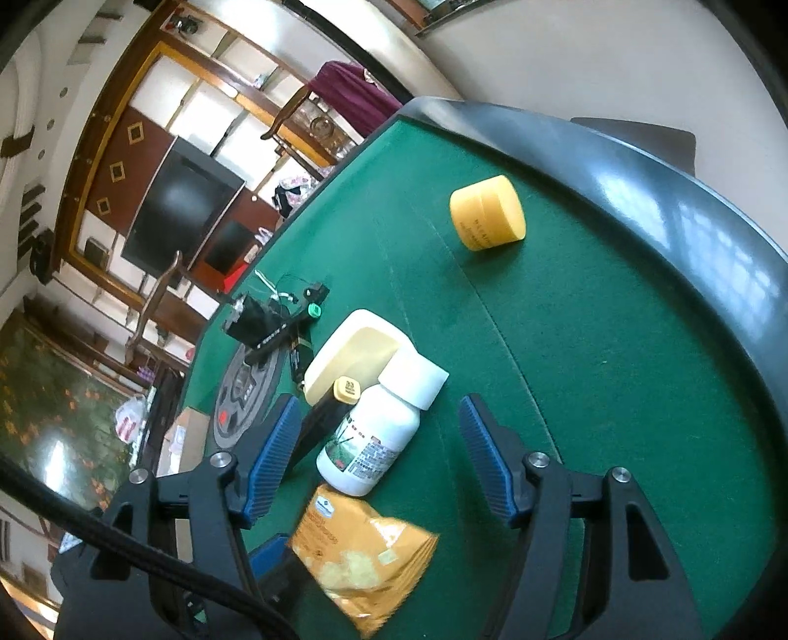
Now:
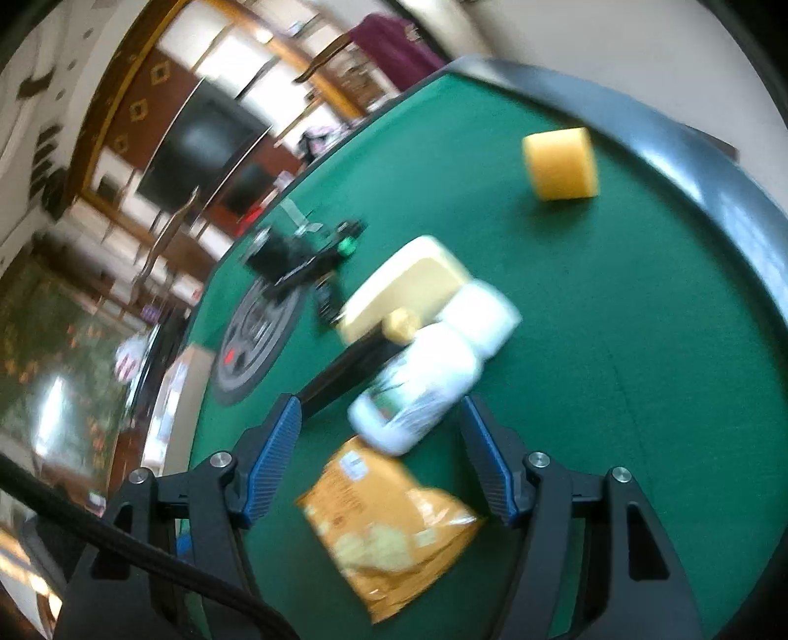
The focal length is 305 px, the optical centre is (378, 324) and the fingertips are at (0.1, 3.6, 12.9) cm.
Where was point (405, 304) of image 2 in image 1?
[352, 368]
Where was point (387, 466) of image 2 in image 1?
[349, 504]
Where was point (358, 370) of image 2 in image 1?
[321, 427]
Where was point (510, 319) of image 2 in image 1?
[436, 376]
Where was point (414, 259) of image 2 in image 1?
[355, 329]
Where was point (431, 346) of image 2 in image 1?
[371, 406]
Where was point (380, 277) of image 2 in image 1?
[330, 346]
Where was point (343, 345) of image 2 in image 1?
[309, 406]
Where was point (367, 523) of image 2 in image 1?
[340, 551]
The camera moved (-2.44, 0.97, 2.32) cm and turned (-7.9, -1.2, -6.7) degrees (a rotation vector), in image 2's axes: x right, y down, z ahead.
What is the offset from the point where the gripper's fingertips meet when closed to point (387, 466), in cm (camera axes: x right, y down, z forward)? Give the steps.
Match in image 1: (349, 504)
Lens distortion: too large to triangulate
Depth ≈ 11.0 cm
Right of the camera ≈ 0.3 cm
Down from the camera ≈ 5.6 cm
From the fingertips = (right, down, depth) − fingertips = (0.3, 5.6, 11.0) − (0.1, 3.6, 12.9) = (0.2, 2.0, -1.9) cm
Would closing now pinch that exact spot? maybe
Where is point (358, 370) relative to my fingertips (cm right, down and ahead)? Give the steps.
Match in image 1: (321, 427)
Lens distortion: too large to triangulate
Depth ≈ 13.5 cm
Right of the camera = (x − centre x) × depth / focal length = (358 − 378) × 13.5 / 305 = -0.9 cm
Down from the camera = (y − centre y) × depth / focal length = (370 − 324) × 13.5 / 305 = 2.0 cm
From the fingertips = (right, down, depth) − fingertips = (-0.9, 2.0, 13.5) − (0.1, 3.6, 12.9) = (-1.0, -1.6, 0.6) cm
Would closing now pinch that exact spot? maybe
